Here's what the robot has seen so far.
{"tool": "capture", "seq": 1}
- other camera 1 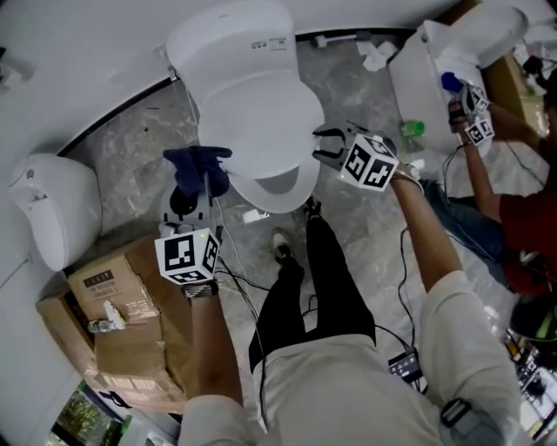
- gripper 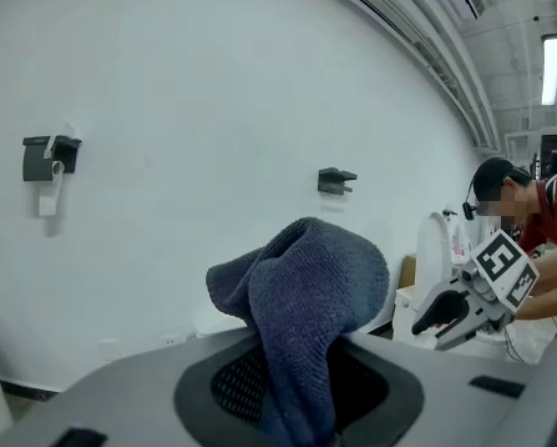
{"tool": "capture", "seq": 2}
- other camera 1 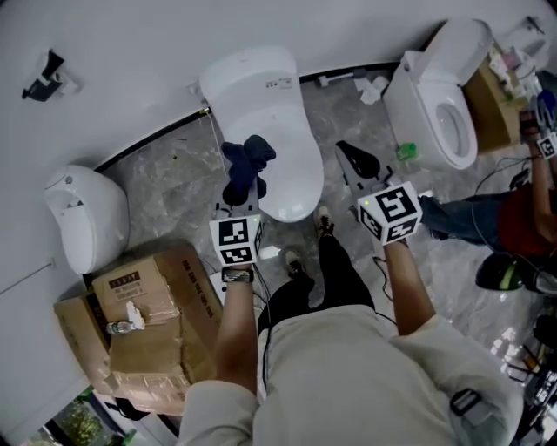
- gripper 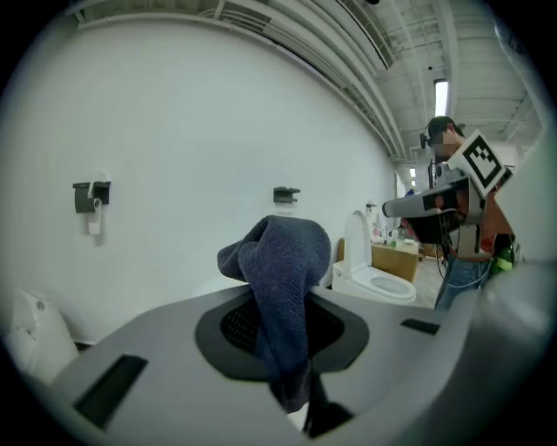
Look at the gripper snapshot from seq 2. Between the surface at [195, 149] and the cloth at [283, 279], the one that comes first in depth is the cloth at [283, 279].
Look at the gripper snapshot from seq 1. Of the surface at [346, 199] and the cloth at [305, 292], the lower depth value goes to the cloth at [305, 292].
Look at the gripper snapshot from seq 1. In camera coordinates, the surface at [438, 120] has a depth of 59 inches.
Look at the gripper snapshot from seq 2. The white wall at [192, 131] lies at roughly 21 inches from the camera.
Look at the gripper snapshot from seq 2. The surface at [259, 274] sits 3 inches from the camera.
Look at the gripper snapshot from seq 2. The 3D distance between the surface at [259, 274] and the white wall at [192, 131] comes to 33 inches.
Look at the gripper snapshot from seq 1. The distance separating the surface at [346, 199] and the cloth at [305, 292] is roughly 37 inches.
